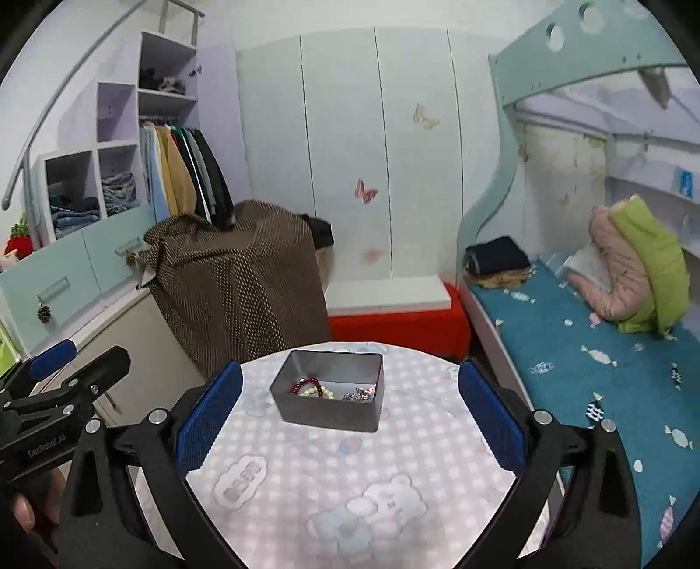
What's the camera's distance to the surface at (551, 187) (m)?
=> 1.179 meters.
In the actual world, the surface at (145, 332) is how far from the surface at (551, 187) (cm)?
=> 208.8 centimeters.
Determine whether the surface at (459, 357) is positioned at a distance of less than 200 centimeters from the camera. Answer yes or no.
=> Yes.
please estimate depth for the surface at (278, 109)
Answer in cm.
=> 117.9 centimeters.
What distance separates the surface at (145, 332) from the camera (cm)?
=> 75.0 centimeters.
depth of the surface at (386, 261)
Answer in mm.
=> 1503 millimeters.
